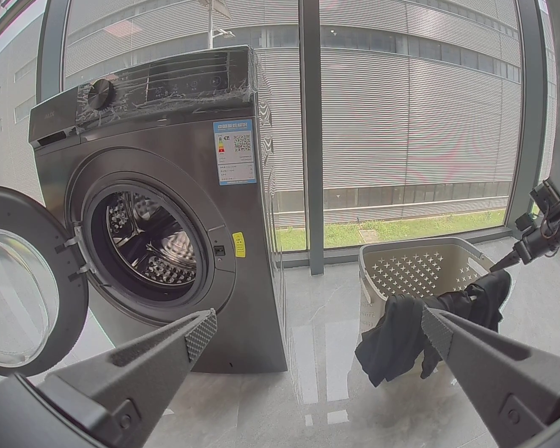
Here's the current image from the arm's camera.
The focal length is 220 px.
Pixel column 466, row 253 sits 55.4 centimeters from the camera.
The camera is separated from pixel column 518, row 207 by 99.8 centimeters.
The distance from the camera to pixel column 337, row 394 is 55.2 centimeters.
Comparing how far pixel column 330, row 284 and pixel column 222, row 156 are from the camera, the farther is pixel column 330, row 284.
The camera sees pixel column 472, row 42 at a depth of 67.9 centimeters.
